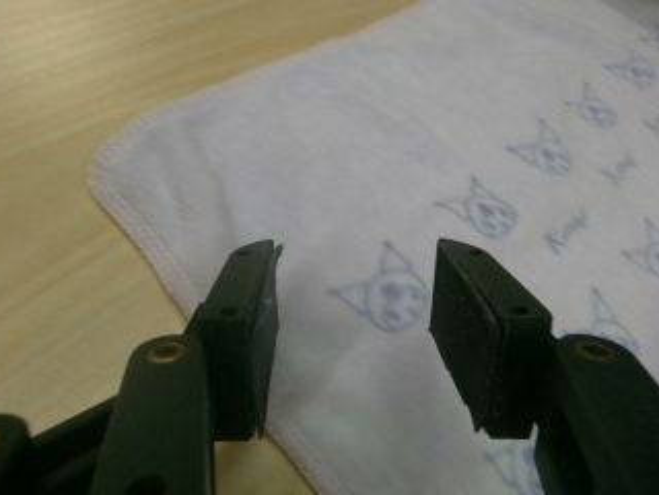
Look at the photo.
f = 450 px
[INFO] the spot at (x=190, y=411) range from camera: 5.7 centimeters.
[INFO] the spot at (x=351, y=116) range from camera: 18.1 centimeters.
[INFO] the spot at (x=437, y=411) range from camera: 13.2 centimeters.
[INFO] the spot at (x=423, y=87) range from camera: 20.1 centimeters.
